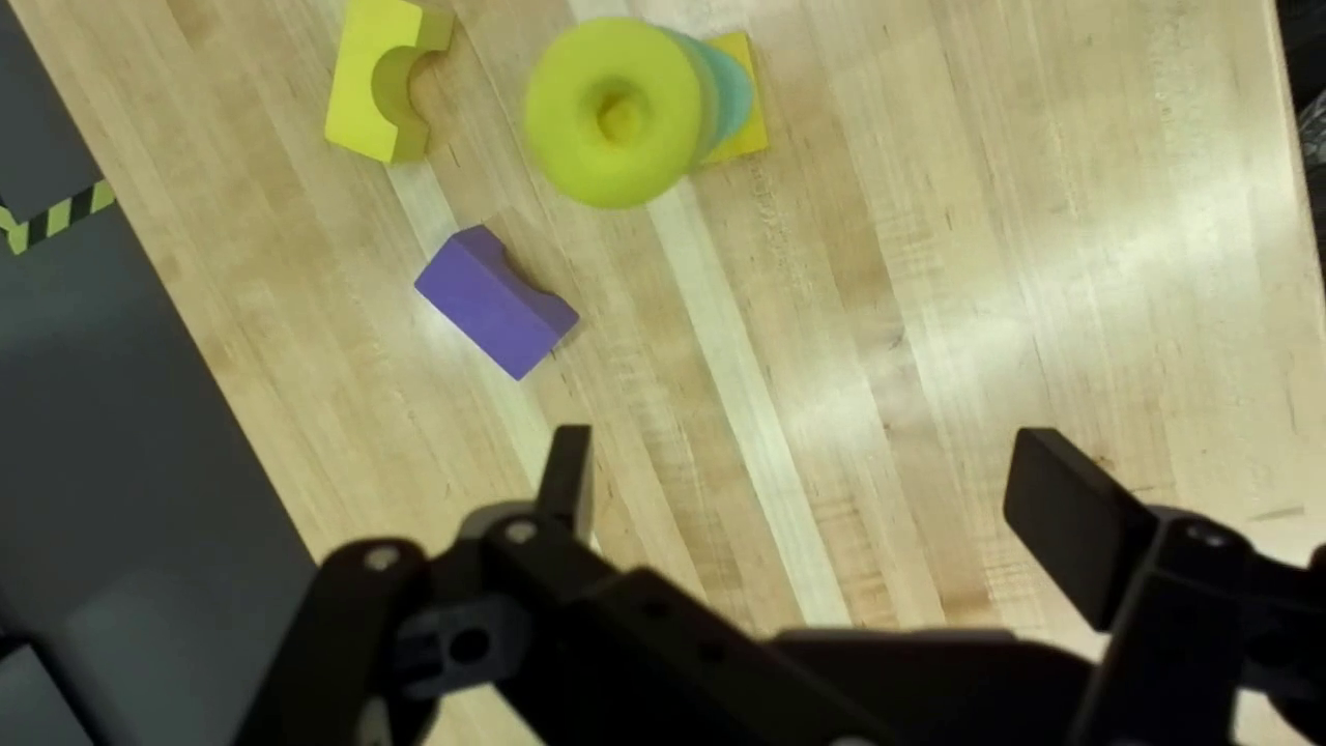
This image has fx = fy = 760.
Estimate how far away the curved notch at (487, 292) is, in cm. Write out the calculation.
Physical size ≈ 7.6 cm
Opposite edges: (440, 248), (550, 351)
Size in the image = √((550 − 440)² + (351 − 248)²) = 151 px
Distance from the camera = focal length × physical size / size in the image = 760 × 7.6 / 151 = 38.3 cm
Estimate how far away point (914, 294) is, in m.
0.390
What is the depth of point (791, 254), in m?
0.395
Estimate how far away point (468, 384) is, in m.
0.456
